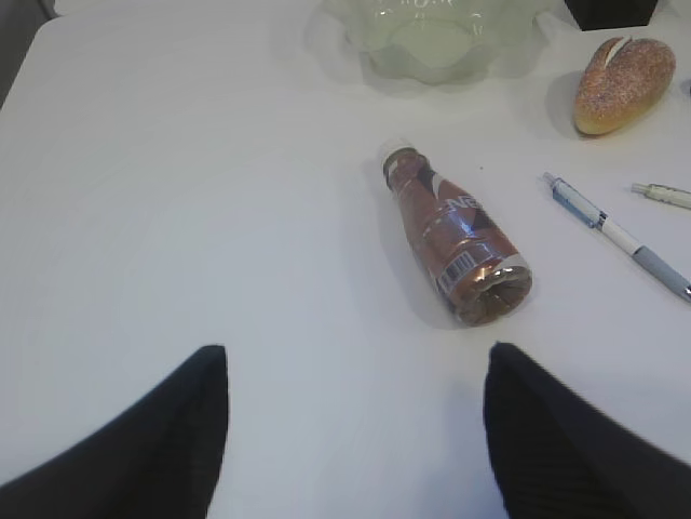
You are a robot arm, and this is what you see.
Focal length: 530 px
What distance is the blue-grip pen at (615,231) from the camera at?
I'd estimate 15.6 in.
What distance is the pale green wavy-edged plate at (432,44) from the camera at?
I'd estimate 21.8 in.
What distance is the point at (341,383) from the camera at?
I'd estimate 13.5 in.
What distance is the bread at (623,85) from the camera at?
I'd estimate 16.9 in.
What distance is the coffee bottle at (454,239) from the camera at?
I'd estimate 13.3 in.
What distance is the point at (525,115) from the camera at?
I'd estimate 19.3 in.
